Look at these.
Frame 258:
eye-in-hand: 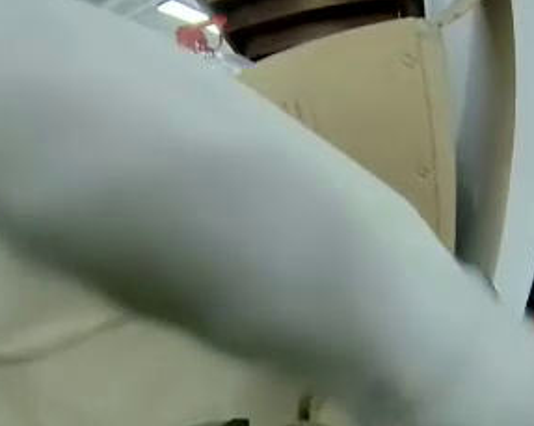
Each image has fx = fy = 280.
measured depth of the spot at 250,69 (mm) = 356
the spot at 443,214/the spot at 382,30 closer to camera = spot at 382,30
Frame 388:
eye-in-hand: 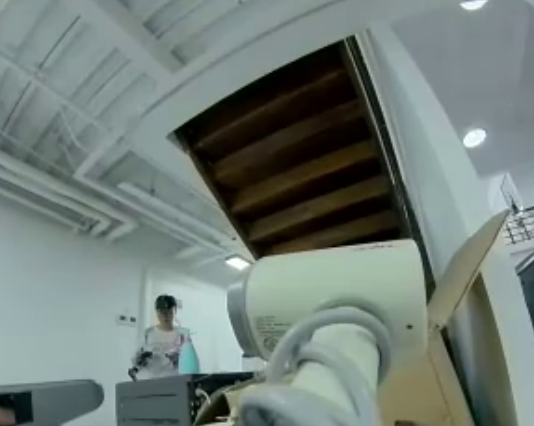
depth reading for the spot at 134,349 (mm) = 2466
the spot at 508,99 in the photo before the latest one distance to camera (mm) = 428
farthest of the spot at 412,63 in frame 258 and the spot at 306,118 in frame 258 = spot at 306,118 in frame 258
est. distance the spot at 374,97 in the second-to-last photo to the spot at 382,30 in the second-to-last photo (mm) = 72
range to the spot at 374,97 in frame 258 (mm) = 300
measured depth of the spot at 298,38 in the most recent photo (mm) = 1444
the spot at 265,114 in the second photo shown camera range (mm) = 1900
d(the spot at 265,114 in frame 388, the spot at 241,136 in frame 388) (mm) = 255
